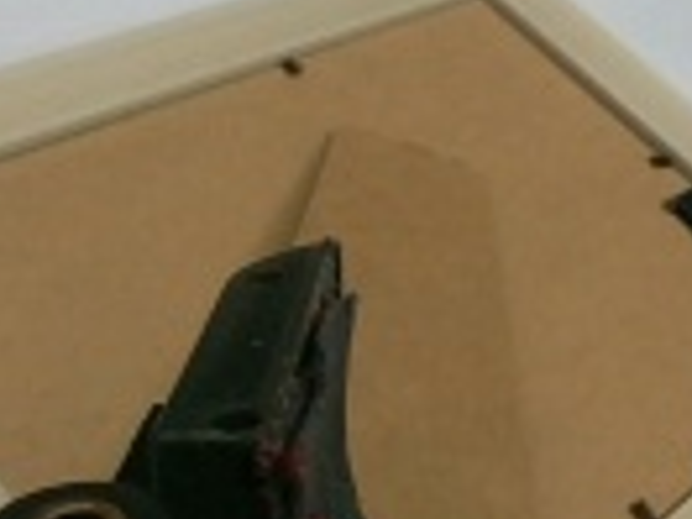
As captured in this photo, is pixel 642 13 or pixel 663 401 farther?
pixel 642 13

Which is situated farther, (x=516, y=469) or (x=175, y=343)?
(x=175, y=343)

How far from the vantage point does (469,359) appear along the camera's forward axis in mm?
224

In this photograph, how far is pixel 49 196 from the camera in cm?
25.9

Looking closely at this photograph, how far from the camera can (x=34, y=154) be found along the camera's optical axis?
0.27m

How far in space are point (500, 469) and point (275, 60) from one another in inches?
5.77

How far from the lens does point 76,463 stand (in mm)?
218

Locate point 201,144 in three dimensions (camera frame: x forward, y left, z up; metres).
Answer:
(0.281, 0.034, 0.028)

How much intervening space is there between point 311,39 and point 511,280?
9.0 centimetres

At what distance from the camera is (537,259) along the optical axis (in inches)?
11.10

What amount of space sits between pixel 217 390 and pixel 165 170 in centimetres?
19.7

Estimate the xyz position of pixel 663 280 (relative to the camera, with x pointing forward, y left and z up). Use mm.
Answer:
(288, -82, -5)

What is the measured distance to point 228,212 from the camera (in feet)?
0.88

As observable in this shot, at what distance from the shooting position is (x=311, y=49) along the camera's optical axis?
31.3cm

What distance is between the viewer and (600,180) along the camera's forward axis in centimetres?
30.7

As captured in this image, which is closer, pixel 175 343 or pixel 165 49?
pixel 175 343

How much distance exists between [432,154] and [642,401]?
8.2cm

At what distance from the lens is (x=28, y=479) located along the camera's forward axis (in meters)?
0.21

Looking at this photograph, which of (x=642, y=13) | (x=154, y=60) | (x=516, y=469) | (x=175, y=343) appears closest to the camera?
(x=516, y=469)

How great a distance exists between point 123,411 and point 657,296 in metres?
0.14

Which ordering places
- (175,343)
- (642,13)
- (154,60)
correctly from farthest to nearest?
(642,13), (154,60), (175,343)

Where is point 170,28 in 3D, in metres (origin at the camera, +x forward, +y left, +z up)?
(0.300, 0.045, 0.059)
